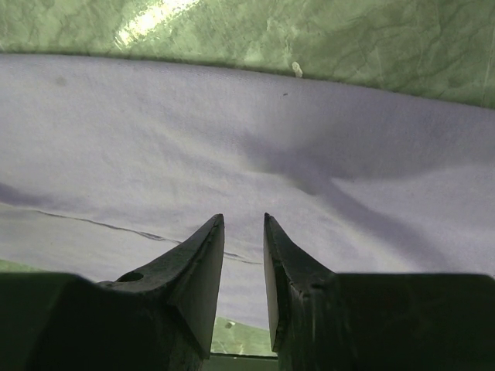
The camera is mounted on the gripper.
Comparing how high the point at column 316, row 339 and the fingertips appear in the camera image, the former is lower.
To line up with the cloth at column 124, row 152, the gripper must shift left.
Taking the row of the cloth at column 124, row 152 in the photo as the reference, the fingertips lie below it.
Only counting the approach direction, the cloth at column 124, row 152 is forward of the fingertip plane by 5.2 centimeters.
